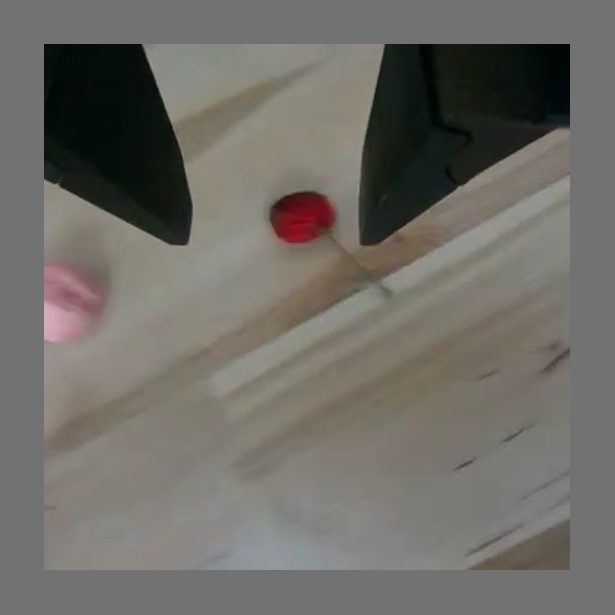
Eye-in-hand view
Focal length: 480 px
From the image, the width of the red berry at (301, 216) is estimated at 24 mm.
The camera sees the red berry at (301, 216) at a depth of 166 mm.
